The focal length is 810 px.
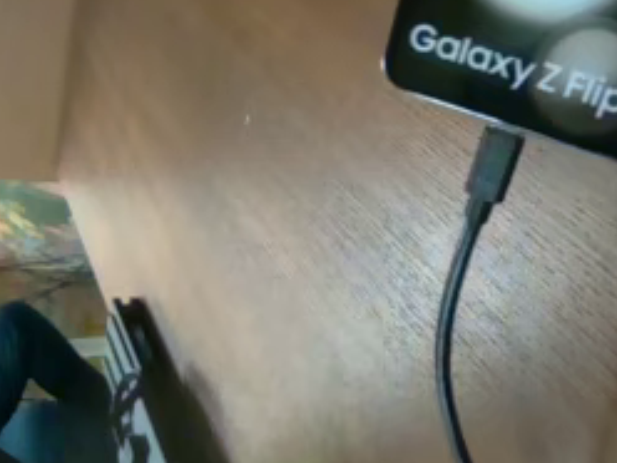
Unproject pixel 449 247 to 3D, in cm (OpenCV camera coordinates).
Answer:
(5.0, 0.6, 28.6)

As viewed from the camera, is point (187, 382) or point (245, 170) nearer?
point (245, 170)

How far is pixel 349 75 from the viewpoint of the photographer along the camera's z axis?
346mm

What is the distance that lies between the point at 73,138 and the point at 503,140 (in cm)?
69.4

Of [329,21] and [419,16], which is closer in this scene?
[419,16]

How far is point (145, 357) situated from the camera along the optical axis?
550 mm

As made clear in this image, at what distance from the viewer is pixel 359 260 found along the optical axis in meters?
0.34

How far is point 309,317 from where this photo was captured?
0.38 meters

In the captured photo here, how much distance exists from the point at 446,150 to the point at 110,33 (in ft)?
1.60

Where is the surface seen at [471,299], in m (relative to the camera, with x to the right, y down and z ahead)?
(0.055, 0.023, 0.275)

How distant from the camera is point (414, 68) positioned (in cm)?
19.5

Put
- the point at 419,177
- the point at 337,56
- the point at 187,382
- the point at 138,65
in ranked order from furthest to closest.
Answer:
the point at 138,65, the point at 187,382, the point at 337,56, the point at 419,177

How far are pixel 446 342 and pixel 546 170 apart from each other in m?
0.06

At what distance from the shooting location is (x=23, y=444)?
5.033 feet

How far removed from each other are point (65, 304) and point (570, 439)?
2286 mm

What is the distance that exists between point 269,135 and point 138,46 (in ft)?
0.83

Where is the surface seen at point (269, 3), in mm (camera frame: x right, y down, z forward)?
(-20, -119, 418)

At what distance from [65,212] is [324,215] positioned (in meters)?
2.28

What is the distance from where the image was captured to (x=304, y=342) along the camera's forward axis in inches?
14.96

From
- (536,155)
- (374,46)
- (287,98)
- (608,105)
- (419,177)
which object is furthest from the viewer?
(287,98)

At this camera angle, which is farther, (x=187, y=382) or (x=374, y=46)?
(x=187, y=382)

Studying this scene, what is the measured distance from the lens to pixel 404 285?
1.015ft

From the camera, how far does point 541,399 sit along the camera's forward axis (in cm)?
24.7
